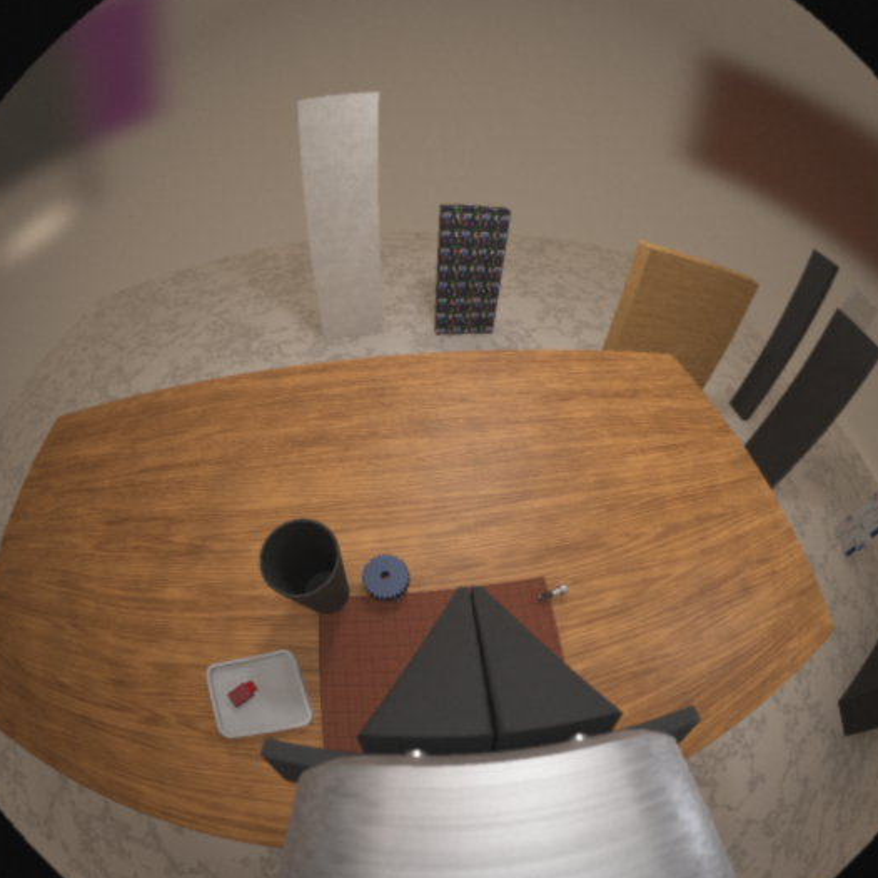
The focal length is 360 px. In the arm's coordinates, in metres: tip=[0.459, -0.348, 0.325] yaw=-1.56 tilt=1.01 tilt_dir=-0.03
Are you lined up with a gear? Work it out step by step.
Gear: at (384, 570)
Going straight down, the gripper lands at: (441, 663)
Offset right in the image ≈ -0.065 m
Offset up in the image ≈ 0.108 m
Image right, in the arm's axes = (cos(yaw), sin(yaw)) = (cos(-1.56), sin(-1.56)) = (0.011, -1.000)
Image up, in the arm's axes = (-sin(yaw), cos(yaw)) = (1.000, 0.011)
Move = offset right × image right + offset up × image up = -0.065 × (0.011, -1.000) + 0.108 × (1.000, 0.011) = (0.107, 0.066) m
Target = tip + move = (0.459, -0.348) + (0.107, 0.066) = (0.566, -0.282) m
Distance to move = √(0.107² + 0.066²) = 0.126 m
Lined up (within 0.02 m)? 0.126 ≥ 0.02, so no
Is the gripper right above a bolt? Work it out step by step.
Bolt: at (553, 593)
Going straight down, the gripper lands at: (441, 663)
Offset right in the image ≈ 0.138 m
Offset up in the image ≈ 0.075 m
Image right, in the arm's axes = (cos(yaw), sin(yaw)) = (cos(-1.56), sin(-1.56)) = (0.011, -1.000)
Image up, in the arm's axes = (-sin(yaw), cos(yaw)) = (1.000, 0.011)
Move = offset right × image right + offset up × image up = 0.138 × (0.011, -1.000) + 0.075 × (1.000, 0.011) = (0.077, -0.137) m
Target = tip + move = (0.459, -0.348) + (0.077, -0.137) = (0.536, -0.485) m
Distance to move = √(0.077² + (-0.137)²) = 0.157 m
Lined up (within 0.02 m)? 0.157 ≥ 0.02, so no
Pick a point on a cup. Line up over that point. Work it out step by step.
Cup: at (306, 566)
Going straight down, the gripper lands at: (441, 663)
Offset right in the image ≈ -0.158 m
Offset up in the image ≈ 0.104 m
Image right, in the arm's axes = (cos(yaw), sin(yaw)) = (cos(-1.56), sin(-1.56)) = (0.011, -1.000)
Image up, in the arm's axes = (-sin(yaw), cos(yaw)) = (1.000, 0.011)
Move = offset right × image right + offset up × image up = -0.158 × (0.011, -1.000) + 0.104 × (1.000, 0.011) = (0.102, 0.159) m
Target = tip + move = (0.459, -0.348) + (0.102, 0.159) = (0.561, -0.189) m
Distance to move = √(0.102² + 0.159²) = 0.189 m
Lined up before moving (within 0.02 m)? 0.189 ≥ 0.02, so no
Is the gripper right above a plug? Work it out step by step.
Plug: at (242, 693)
Going straight down, the gripper lands at: (441, 663)
Offset right in the image ≈ -0.228 m
Offset up in the image ≈ -0.058 m
Image right, in the arm's axes = (cos(yaw), sin(yaw)) = (cos(-1.56), sin(-1.56)) = (0.011, -1.000)
Image up, in the arm's axes = (-sin(yaw), cos(yaw)) = (1.000, 0.011)
Move = offset right × image right + offset up × image up = -0.228 × (0.011, -1.000) + (-0.058) × (1.000, 0.011) = (-0.061, 0.227) m
Target = tip + move = (0.459, -0.348) + (-0.061, 0.227) = (0.398, -0.121) m
Distance to move = √((-0.061)² + 0.227²) = 0.235 m
Lined up (within 0.02 m)? 0.235 ≥ 0.02, so no
